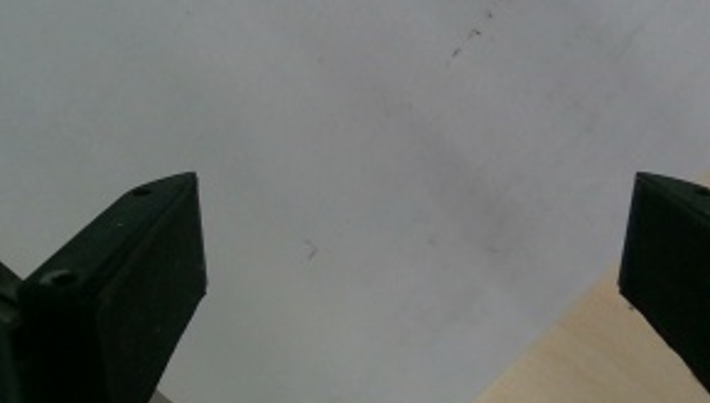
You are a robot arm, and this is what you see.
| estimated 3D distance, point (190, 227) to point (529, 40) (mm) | 174 |
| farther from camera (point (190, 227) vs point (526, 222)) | point (526, 222) |
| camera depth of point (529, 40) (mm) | 218 |
